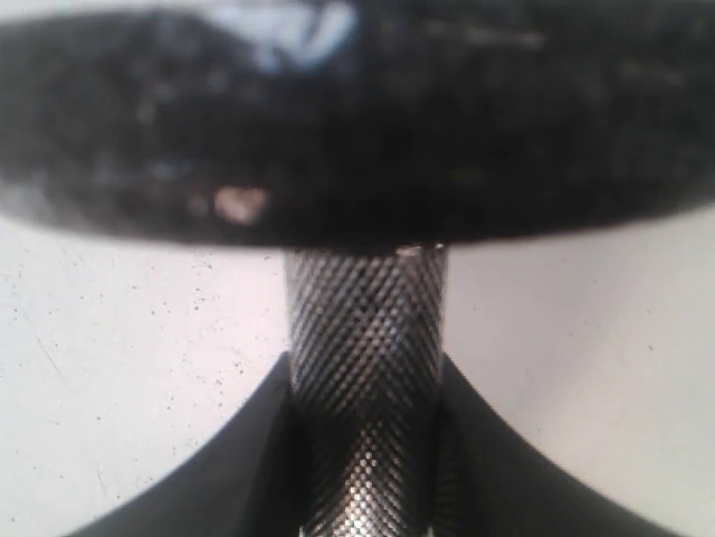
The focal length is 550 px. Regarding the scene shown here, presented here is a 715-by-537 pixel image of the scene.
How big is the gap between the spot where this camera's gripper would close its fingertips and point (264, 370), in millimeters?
63

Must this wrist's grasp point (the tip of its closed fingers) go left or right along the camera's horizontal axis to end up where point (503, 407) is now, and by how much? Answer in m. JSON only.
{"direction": "right", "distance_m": 0.047}

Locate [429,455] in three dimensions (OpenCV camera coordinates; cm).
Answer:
(1.2, 3.5, 9.0)

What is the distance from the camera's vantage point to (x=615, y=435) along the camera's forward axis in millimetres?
182

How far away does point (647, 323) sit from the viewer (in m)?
0.178

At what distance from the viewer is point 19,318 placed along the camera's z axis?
180 millimetres

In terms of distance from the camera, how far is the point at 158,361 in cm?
17.5

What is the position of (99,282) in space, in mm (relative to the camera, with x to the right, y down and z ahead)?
(-82, 12, 177)

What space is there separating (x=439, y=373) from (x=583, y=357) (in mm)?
99

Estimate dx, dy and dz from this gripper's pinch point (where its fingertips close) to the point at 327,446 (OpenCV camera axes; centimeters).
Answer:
(-0.6, -0.1, -3.6)

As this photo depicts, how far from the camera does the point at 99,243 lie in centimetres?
17.5

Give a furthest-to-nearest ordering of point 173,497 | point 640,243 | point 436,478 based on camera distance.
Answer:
point 640,243 → point 436,478 → point 173,497

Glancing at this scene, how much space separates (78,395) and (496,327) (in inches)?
5.38

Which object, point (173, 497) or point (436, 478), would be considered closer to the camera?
point (173, 497)

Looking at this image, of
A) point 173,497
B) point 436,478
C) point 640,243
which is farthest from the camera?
point 640,243

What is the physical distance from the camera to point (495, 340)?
0.587 ft

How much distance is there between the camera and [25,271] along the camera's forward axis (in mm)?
179

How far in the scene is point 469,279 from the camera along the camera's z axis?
0.177m

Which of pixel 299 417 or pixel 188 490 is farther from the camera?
pixel 299 417

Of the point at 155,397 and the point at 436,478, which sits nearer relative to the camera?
the point at 436,478

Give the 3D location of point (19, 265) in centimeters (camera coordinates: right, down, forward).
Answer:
(-10.8, 0.7, 17.9)

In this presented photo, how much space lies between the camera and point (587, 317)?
0.583 feet

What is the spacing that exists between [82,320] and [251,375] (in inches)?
2.26

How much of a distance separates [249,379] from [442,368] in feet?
0.296

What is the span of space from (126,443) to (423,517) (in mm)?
123

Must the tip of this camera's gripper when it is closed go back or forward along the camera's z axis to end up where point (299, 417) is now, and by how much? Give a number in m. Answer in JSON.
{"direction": "back", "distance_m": 0.028}

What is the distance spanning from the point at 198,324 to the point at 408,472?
105 millimetres
